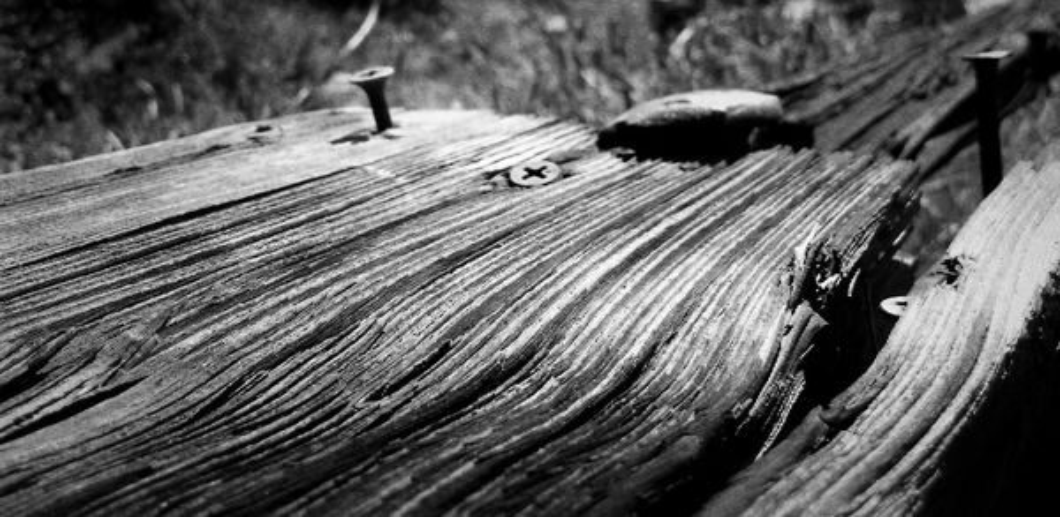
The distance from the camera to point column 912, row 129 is 0.37 m.
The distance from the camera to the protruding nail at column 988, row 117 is 0.33 m.
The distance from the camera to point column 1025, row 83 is 0.42 m.
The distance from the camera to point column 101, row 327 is 0.25 m.
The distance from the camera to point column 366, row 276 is 0.26 m.
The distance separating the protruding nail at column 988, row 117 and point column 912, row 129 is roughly 0.04 m.
